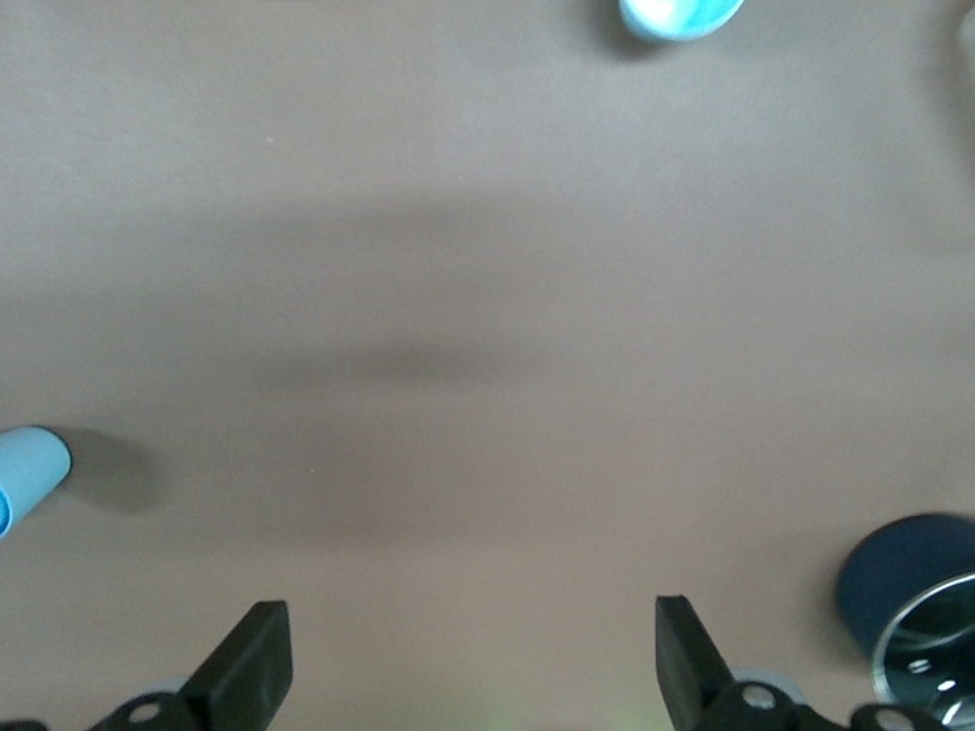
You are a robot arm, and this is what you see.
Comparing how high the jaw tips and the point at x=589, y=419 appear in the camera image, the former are lower.
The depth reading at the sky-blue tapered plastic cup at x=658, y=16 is 41.5 cm.
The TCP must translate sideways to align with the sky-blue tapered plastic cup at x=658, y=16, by 10.8 cm to the right.
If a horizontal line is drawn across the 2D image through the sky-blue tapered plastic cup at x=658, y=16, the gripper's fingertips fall below it.
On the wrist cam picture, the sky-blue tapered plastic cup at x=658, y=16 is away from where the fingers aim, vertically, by 27.3 cm up.
